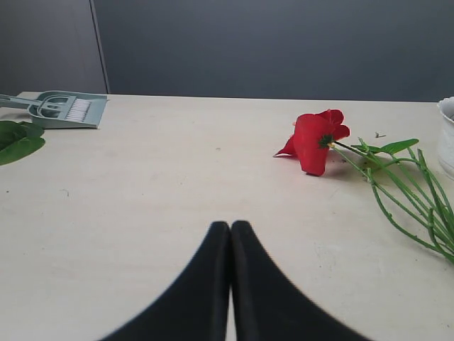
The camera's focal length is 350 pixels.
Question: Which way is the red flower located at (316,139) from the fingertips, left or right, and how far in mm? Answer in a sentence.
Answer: Seen from the wrist camera, the red flower located at (316,139) is offset from the fingertips by 110 millimetres right.

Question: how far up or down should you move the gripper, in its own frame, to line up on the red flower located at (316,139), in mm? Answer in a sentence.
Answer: The TCP, moving up or down in the gripper's frame to center on the red flower located at (316,139), needs to go 62 millimetres down.

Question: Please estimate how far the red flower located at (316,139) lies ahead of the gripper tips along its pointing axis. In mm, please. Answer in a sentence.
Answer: Measured along the approach axis, the fingertips are short of the red flower located at (316,139) by 311 millimetres.

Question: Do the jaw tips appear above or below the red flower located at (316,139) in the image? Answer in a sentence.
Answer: In the image, the jaw tips are below the red flower located at (316,139).

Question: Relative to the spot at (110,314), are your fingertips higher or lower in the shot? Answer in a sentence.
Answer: In the shot, the fingertips appear higher than the spot at (110,314).

